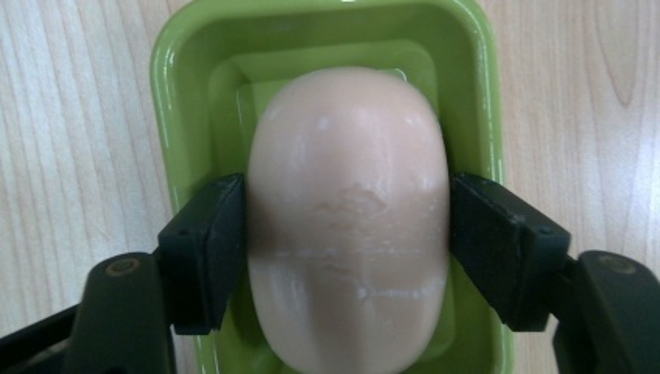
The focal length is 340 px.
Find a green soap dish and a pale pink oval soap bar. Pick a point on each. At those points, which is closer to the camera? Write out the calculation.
Green soap dish: pixel (237, 45), depth ≈ 9.8 cm
Pale pink oval soap bar: pixel (349, 178), depth ≈ 7.4 cm
Depths: 7.4 < 9.8
Closer to the camera: pale pink oval soap bar
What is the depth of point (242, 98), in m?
0.110
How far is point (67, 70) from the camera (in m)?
0.119
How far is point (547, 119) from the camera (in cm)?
13.1
